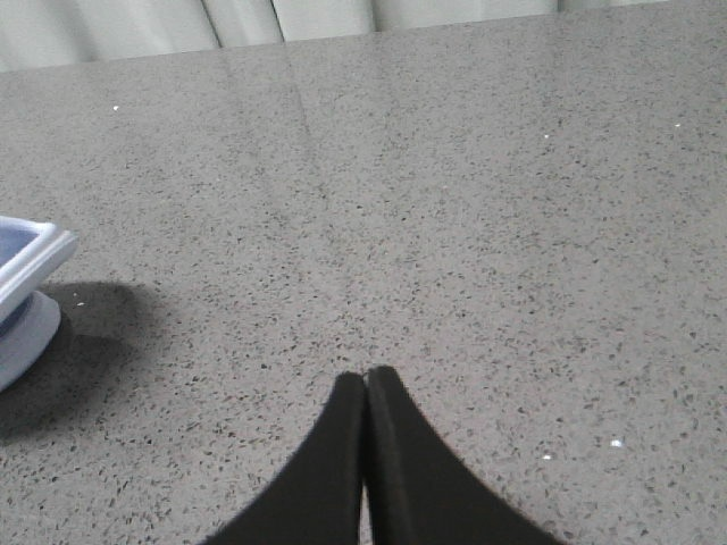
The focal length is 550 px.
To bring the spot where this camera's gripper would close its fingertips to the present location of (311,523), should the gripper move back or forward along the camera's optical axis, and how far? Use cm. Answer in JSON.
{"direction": "back", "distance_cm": 5.3}

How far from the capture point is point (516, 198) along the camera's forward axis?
11.87 inches

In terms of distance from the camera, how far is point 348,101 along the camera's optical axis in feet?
1.380

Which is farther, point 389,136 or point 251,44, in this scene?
point 251,44

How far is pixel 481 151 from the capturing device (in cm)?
34.0

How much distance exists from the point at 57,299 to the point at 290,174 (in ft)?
0.495

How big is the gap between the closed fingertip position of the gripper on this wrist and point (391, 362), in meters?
0.117

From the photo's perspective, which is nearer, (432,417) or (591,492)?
(591,492)

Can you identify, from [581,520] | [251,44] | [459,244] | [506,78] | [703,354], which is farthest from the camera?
[251,44]

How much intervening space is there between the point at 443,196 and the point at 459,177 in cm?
1.9

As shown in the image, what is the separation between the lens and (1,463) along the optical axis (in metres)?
0.228

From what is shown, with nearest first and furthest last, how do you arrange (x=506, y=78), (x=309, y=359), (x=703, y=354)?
(x=703, y=354), (x=309, y=359), (x=506, y=78)

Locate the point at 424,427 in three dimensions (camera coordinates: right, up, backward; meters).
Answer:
(0.009, -0.027, -0.089)

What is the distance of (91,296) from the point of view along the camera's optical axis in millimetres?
299

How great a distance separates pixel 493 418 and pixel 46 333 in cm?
20.4

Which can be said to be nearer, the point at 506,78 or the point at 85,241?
the point at 85,241

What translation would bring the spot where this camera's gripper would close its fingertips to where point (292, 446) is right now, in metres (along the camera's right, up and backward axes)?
(-0.029, -0.039, -0.095)

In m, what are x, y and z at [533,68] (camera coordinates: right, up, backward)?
(0.121, 0.140, -0.409)

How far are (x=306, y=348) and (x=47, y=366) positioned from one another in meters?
0.126

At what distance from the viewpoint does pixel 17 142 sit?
0.465 meters

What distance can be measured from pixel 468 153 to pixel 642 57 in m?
0.160

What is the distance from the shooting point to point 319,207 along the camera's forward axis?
327 mm

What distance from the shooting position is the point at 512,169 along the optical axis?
1.053 feet

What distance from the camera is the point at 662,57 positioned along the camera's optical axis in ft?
1.273

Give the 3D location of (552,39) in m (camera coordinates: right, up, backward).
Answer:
(0.146, 0.175, -0.442)

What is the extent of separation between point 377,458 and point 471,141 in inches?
11.44

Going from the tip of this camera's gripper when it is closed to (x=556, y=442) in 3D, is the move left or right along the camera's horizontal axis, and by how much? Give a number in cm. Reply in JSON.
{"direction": "right", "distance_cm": 6.5}
